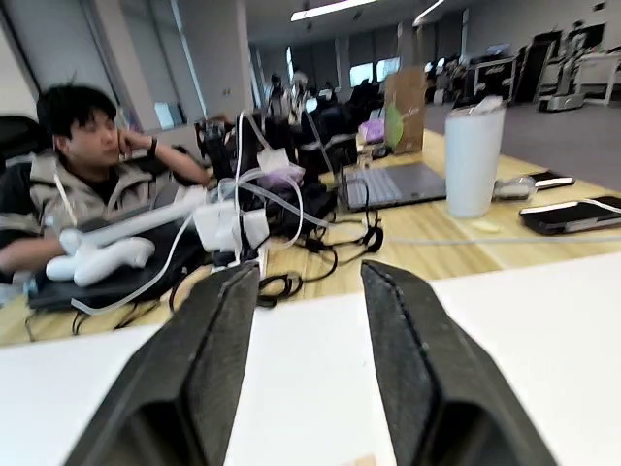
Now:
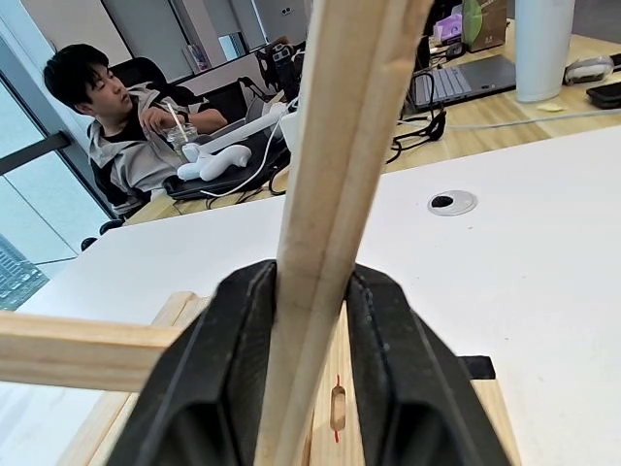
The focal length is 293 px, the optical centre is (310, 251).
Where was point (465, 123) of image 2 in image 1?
[402, 235]
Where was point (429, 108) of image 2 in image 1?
[362, 209]
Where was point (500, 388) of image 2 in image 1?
out of view
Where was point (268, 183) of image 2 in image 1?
[169, 294]
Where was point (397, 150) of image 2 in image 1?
[333, 263]
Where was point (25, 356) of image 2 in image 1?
out of view
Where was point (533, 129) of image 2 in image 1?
[475, 252]
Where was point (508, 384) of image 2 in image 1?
out of view
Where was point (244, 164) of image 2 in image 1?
[142, 264]
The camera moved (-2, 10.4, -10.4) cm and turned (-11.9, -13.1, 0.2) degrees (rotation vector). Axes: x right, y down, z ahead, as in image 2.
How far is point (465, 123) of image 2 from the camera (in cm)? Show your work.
Same point in image 1: (402, 235)
Lens distortion: small
Without the rotation = (402, 235) rotated by (11.9, 13.1, -0.2) degrees = (488, 166)
Parallax in y = 166 - 123 = 43 px
Pixels from centre = 166 - 251 = -85 px
Depth = (focal length * move down - pixels from centre * move ahead) / parallax = (293 * 10.4 - (-85) * (-10.4)) / 43 = (3047.2 - 884) / 43 = 2163.2 / 43 = 50.3 cm
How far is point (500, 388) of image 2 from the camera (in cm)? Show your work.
Same point in image 1: out of view, so can't triangulate
Estimated depth: about 18.7 cm
